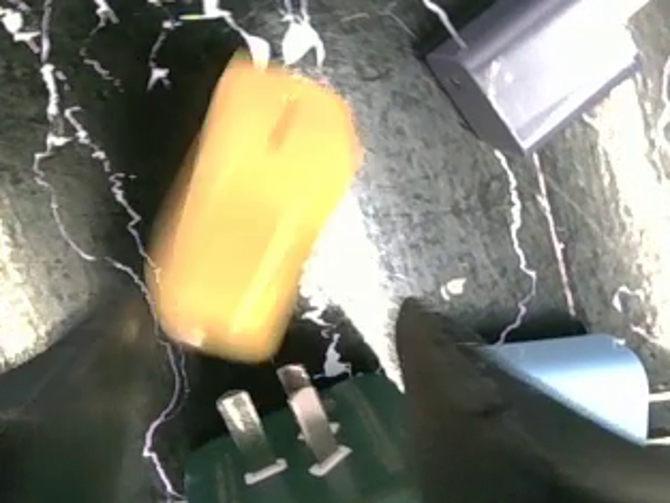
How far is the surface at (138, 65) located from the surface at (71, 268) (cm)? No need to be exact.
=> 5 cm
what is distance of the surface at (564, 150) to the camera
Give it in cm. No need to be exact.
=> 21 cm
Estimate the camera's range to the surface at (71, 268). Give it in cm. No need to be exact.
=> 20 cm
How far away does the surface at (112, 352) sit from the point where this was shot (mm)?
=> 109 mm
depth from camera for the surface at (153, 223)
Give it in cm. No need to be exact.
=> 20 cm
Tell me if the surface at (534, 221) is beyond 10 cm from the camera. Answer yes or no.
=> yes
